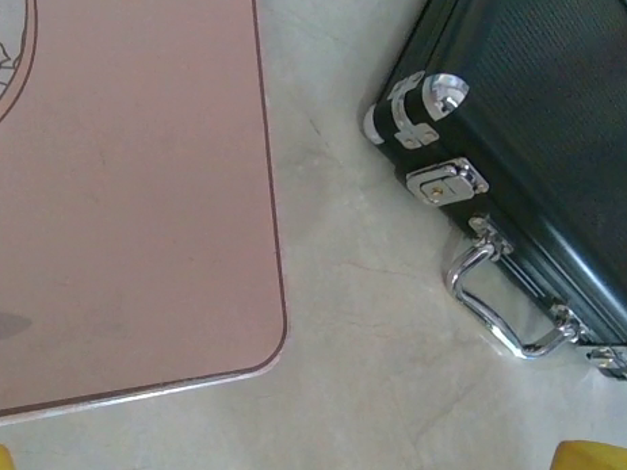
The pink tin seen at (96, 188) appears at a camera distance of thirteen centimetres.
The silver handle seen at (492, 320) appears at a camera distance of thirty-four centimetres.
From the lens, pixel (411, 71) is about twenty-nine centimetres away.
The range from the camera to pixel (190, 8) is fifteen centimetres.
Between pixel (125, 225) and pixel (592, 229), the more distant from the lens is pixel (592, 229).
